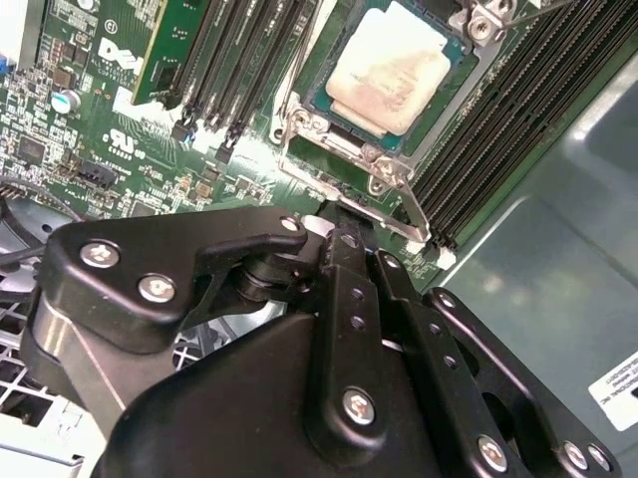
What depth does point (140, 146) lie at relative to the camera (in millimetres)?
191

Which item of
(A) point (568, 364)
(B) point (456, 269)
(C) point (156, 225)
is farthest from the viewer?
(B) point (456, 269)

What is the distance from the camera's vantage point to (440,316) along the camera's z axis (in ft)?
0.339

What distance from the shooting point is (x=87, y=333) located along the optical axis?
6.6 cm

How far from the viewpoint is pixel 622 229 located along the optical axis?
0.145 metres

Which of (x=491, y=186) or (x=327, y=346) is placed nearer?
(x=327, y=346)

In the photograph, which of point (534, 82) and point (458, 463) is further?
point (534, 82)

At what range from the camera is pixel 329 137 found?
0.605 feet

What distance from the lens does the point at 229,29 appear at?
0.162 metres

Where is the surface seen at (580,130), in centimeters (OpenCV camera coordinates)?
(12.4, -5.0, 18.5)

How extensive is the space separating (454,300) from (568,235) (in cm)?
7.9

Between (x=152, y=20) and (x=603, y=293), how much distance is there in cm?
20.6

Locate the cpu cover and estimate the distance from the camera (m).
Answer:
(338,149), 0.187 m

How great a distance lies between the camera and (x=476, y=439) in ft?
0.218

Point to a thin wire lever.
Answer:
(415,215)

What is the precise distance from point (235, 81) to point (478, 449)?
163 mm

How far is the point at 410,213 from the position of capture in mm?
203

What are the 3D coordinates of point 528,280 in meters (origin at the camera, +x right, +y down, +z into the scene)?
(0.094, 0.019, 0.174)

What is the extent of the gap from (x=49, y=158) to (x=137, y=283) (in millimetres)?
168
